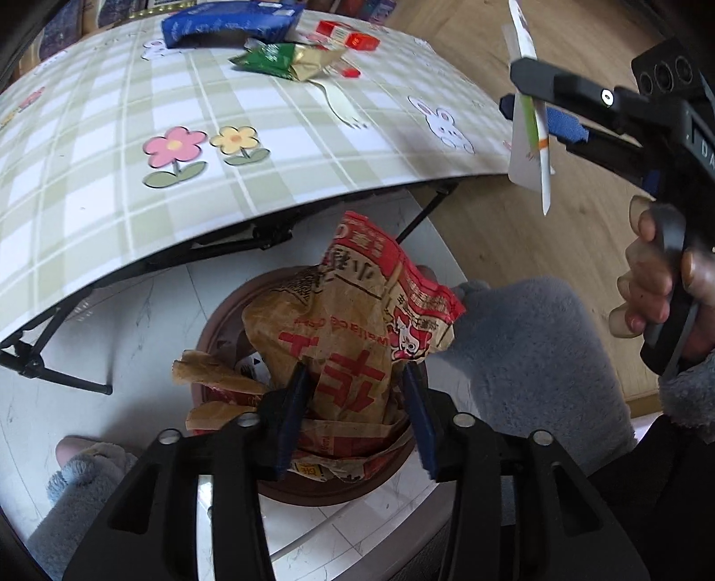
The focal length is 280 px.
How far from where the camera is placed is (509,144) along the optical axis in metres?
0.369

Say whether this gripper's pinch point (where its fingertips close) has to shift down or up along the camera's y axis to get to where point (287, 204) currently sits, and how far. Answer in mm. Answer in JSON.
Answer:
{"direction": "up", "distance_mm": 84}

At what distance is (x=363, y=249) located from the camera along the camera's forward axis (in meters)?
0.121

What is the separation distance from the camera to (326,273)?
116 mm

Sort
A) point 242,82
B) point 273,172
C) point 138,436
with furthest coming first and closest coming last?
point 138,436 → point 242,82 → point 273,172

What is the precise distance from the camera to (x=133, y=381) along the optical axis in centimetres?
42.3

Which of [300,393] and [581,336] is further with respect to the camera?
[581,336]

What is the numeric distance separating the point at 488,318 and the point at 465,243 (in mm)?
620

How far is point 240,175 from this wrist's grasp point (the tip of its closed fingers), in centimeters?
12.1

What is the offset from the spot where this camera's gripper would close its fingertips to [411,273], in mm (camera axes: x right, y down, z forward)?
(27, -46, 0)

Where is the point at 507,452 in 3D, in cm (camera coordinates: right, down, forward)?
(4.6, 4.7, 6.4)

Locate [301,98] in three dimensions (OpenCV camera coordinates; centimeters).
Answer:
(-4.5, -16.3, 18.1)

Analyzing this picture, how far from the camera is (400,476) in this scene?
596mm

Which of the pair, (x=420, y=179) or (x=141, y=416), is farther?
(x=141, y=416)

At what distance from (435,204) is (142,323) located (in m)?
0.721

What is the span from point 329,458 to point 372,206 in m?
0.830

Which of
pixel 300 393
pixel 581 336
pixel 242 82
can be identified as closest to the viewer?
pixel 300 393

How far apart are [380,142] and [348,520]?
731 mm

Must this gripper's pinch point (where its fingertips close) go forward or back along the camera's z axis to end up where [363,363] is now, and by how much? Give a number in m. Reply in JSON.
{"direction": "back", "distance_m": 0.020}

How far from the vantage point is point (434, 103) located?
29.0 centimetres

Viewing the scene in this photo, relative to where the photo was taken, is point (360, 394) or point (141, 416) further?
point (141, 416)

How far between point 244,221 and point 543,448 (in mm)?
153

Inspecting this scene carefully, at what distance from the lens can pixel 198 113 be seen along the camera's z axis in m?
0.136

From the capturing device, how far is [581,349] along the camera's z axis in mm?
207

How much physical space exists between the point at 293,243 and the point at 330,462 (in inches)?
25.47

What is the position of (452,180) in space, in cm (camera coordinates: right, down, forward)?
(9.1, -11.0, 23.1)

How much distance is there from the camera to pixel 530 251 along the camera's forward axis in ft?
2.266
